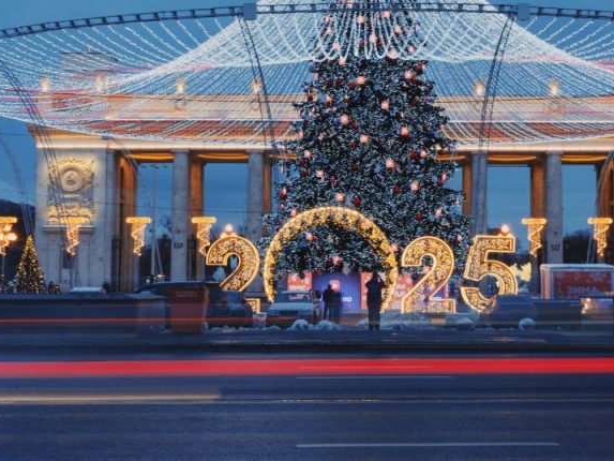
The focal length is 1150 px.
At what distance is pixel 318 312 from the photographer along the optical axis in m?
36.4

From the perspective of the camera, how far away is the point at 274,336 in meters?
27.0

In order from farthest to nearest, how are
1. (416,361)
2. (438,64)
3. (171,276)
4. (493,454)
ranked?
1. (171,276)
2. (438,64)
3. (416,361)
4. (493,454)

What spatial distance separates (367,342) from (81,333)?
1056 cm

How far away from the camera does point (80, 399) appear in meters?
13.0

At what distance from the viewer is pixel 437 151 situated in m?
39.0

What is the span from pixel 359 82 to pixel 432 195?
4.45 meters

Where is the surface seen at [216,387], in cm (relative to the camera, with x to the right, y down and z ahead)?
(-112, 196, 1450)

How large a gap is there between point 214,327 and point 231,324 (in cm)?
55

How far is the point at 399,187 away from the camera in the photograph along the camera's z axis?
124 feet

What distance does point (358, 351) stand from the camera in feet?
72.7

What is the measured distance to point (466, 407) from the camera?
41.0ft

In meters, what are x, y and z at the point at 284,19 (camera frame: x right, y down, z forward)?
(-0.70, -6.54, 35.92)

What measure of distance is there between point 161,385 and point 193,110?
5815 centimetres

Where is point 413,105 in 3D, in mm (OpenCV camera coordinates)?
(3542, -4169, 38403)

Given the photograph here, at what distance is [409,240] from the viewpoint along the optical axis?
1496 inches

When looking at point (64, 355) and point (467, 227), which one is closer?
point (64, 355)

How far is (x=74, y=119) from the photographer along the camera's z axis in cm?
4073

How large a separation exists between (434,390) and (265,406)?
8.79ft

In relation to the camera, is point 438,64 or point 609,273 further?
point 438,64

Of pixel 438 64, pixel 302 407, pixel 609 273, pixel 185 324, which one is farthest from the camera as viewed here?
pixel 438 64

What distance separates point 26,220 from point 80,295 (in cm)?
3024
